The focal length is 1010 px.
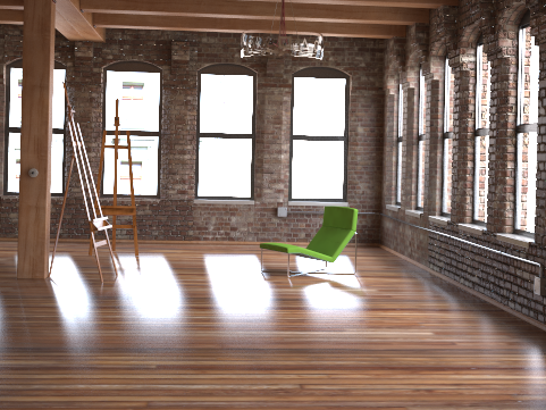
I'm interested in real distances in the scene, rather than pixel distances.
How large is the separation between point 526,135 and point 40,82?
514 cm

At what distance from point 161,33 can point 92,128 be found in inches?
72.0

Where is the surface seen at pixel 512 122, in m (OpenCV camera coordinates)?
(2.31, -0.80, 9.60)

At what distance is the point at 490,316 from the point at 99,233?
8.26 m

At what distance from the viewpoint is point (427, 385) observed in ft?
20.1

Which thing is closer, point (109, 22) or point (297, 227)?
point (109, 22)

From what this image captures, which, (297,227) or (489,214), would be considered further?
(297,227)

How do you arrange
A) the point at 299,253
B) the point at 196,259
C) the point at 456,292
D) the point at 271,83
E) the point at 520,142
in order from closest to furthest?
the point at 520,142
the point at 456,292
the point at 299,253
the point at 196,259
the point at 271,83

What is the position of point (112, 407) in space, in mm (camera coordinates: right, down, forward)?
(-855, 1081, 5490)

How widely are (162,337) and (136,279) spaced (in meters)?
3.54

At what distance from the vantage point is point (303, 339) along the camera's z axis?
25.1 ft

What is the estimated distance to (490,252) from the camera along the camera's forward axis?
32.3ft

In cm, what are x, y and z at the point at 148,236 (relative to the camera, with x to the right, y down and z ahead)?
(-194, 49, 1581)

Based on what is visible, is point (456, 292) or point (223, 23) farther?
point (223, 23)

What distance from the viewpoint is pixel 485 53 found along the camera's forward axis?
10065 millimetres

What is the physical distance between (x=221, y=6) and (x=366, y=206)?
490cm

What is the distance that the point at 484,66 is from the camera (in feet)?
35.6

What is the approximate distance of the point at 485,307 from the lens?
31.1 feet

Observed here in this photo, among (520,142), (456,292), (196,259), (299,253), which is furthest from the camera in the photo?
(196,259)

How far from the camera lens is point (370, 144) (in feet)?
52.5

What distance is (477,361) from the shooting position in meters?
6.88

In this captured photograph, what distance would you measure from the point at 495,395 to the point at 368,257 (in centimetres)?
831

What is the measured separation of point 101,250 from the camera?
47.1 ft
